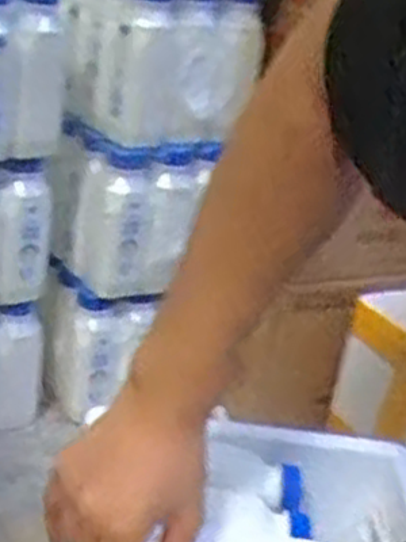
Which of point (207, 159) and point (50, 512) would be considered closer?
point (50, 512)

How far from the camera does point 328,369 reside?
3.334 feet

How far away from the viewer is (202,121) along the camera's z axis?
933 millimetres

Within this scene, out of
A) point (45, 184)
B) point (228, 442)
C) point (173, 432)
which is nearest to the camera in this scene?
point (173, 432)

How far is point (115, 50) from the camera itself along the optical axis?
89.2 cm

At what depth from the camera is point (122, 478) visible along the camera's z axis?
56.7cm

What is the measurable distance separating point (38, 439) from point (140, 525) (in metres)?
0.434

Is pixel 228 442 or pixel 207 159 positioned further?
pixel 207 159

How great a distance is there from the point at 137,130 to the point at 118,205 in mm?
72

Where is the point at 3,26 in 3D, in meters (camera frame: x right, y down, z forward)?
(-0.164, -0.200, 0.787)

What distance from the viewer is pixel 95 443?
0.575 metres

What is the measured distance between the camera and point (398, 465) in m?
0.751

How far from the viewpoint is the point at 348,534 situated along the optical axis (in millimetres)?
786

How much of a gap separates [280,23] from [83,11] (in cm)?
18.9

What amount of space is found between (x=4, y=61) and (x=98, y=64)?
0.452ft

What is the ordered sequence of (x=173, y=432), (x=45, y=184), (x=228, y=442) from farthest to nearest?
(x=45, y=184) → (x=228, y=442) → (x=173, y=432)

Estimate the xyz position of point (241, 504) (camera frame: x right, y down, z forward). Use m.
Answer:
(0.027, 0.167, 0.698)

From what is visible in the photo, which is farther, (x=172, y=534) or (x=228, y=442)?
(x=228, y=442)

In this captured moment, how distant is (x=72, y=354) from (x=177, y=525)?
41.8 cm

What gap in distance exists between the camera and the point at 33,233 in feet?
2.930

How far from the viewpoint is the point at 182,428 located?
1.892 feet

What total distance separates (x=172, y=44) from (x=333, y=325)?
33.0 centimetres

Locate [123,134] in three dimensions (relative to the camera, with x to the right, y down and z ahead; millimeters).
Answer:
(-75, -128, 913)
